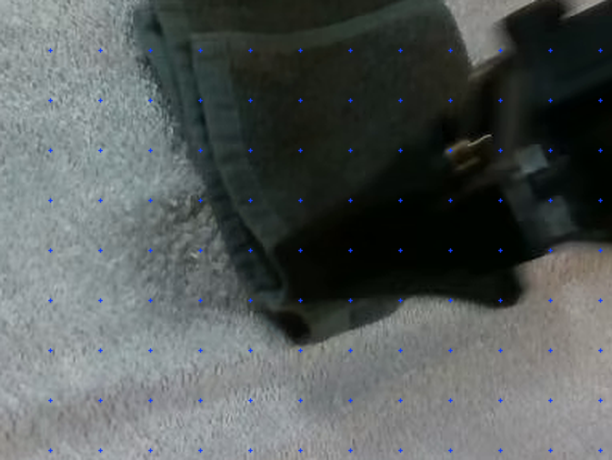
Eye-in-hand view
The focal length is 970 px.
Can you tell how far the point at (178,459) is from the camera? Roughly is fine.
0.34 m

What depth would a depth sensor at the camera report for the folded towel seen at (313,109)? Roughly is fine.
0.39 m

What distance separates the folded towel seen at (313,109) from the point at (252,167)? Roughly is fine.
0.04 m

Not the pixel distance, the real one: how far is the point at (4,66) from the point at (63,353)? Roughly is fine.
0.10 m

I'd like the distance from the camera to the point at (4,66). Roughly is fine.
0.34 m

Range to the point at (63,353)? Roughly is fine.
0.33 m

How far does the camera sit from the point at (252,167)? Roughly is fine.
0.37 m

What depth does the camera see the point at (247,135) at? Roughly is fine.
0.37 m

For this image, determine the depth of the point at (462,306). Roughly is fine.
0.42 m

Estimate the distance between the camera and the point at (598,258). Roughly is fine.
0.47 m

